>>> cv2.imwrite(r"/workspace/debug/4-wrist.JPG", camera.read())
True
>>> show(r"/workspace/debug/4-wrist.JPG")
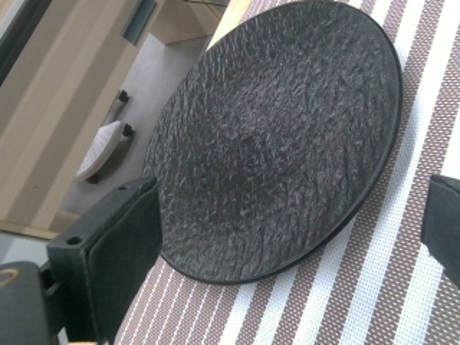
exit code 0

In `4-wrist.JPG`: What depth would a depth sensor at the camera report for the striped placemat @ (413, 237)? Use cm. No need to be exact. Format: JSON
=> {"answer_cm": 14}
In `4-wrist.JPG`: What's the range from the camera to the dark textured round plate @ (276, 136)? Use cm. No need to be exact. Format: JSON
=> {"answer_cm": 21}
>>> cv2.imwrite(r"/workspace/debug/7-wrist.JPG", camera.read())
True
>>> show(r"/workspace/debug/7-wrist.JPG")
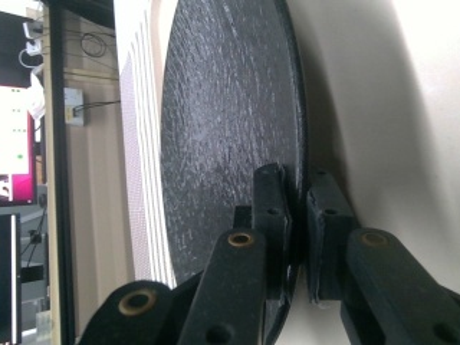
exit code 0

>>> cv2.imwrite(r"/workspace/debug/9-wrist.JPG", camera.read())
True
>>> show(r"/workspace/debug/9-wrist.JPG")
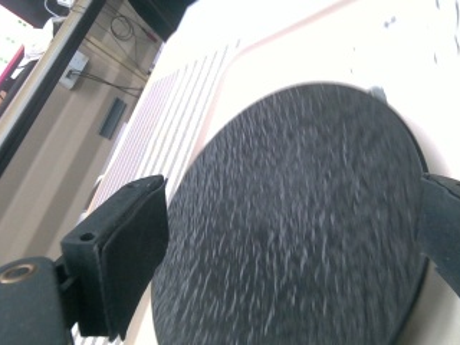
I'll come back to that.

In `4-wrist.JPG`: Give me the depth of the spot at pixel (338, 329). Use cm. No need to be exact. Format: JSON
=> {"answer_cm": 15}
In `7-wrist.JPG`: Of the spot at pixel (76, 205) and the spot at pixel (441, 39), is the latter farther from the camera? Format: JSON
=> {"answer": false}
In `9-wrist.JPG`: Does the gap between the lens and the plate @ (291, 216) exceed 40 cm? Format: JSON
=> {"answer": false}
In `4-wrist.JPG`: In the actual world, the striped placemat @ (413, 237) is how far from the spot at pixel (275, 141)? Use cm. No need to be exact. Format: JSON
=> {"answer_cm": 10}
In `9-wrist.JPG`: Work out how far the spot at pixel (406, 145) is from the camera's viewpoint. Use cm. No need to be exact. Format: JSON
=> {"answer_cm": 15}
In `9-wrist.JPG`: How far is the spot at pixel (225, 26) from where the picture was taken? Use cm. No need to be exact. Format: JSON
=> {"answer_cm": 44}
